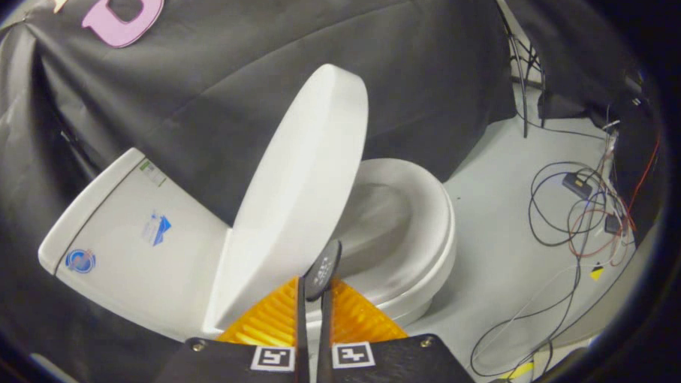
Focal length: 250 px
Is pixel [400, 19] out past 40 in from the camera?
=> no
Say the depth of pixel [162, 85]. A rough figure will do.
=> 0.50 m.
